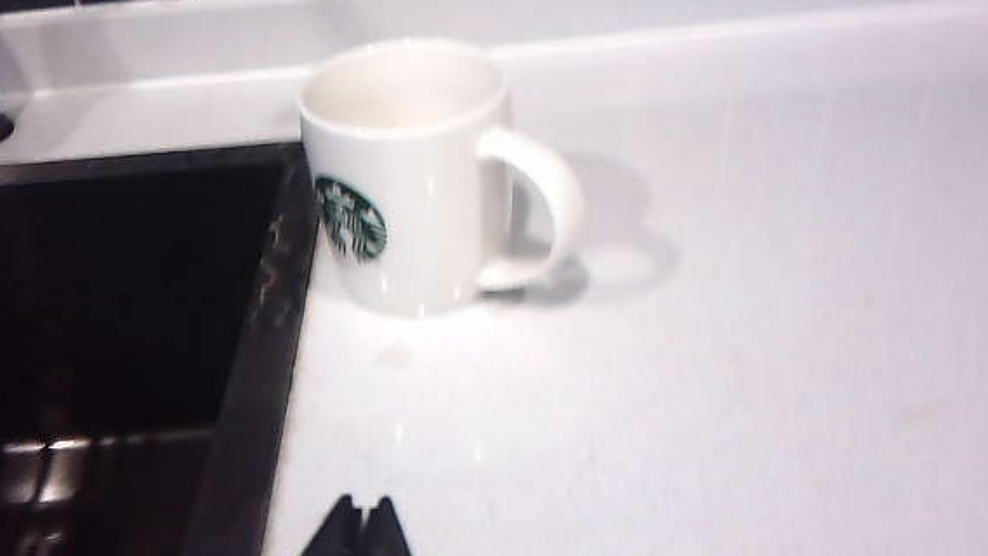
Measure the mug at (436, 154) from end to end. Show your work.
Physical size ≈ 11.5 cm
Endpoints: (405, 40), (475, 293)
Size in pixels = √((475 − 405)² + (293 − 40)²) = 263 px
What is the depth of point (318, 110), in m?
0.320
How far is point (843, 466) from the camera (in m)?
0.258
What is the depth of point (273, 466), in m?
0.270
